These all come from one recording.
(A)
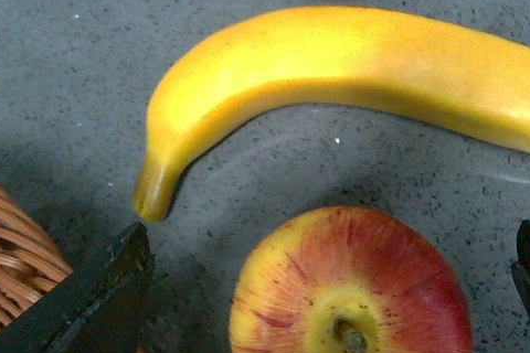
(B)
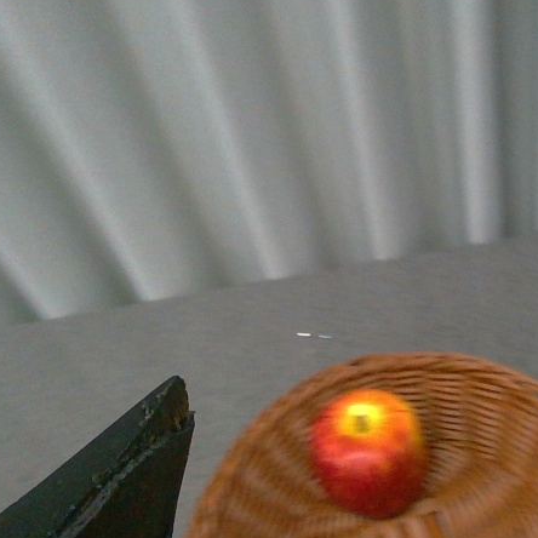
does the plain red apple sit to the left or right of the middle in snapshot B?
right
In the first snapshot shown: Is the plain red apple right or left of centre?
right
